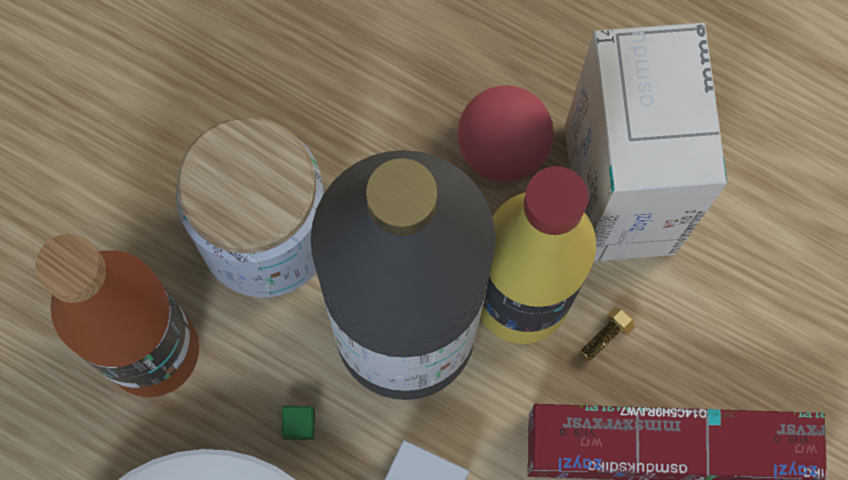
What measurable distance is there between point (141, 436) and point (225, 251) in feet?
0.499

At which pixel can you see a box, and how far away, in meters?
(674, 443), 0.860 meters

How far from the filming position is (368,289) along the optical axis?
0.672 metres

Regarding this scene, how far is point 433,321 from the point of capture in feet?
2.254

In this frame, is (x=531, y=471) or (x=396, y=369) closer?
(x=396, y=369)

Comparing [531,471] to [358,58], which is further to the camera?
[358,58]

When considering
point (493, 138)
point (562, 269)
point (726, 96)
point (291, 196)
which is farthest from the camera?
point (726, 96)

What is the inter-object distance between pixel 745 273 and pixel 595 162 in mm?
160

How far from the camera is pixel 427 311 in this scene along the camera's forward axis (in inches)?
26.80

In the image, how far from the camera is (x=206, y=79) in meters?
0.964

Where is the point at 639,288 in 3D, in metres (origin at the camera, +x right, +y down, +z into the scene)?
(0.137, 0.031, 0.932)

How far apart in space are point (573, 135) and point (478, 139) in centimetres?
6.3

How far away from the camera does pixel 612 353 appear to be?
3.022ft

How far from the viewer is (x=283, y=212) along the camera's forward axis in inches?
32.17

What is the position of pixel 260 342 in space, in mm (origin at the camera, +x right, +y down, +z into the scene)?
(-103, 64, 921)

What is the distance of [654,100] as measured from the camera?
791 mm

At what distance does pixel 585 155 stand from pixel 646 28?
3.93 inches

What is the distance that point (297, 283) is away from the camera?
0.912 meters
